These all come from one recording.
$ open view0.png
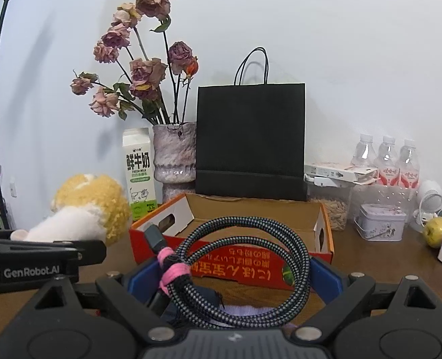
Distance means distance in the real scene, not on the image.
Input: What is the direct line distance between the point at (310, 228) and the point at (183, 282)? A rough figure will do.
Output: 48cm or so.
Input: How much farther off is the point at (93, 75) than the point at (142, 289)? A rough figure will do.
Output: 50cm.
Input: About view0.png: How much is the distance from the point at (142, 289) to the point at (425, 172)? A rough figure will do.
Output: Roughly 72cm.
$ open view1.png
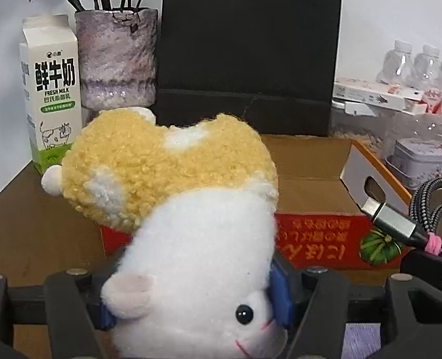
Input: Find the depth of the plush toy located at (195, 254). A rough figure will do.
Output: Somewhere near 12cm.
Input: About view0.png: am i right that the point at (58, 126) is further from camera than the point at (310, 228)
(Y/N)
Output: Y
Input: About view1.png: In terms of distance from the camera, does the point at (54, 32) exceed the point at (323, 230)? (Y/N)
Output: Y
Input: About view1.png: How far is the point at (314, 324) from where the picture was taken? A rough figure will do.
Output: The point at (314, 324) sits about 8cm away.
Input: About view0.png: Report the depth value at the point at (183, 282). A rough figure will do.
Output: The point at (183, 282) sits about 12cm away.
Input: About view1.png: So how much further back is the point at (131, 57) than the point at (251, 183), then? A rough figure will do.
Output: The point at (131, 57) is 37cm farther back.
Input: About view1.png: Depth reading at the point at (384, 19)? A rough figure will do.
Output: I'd say 61cm.
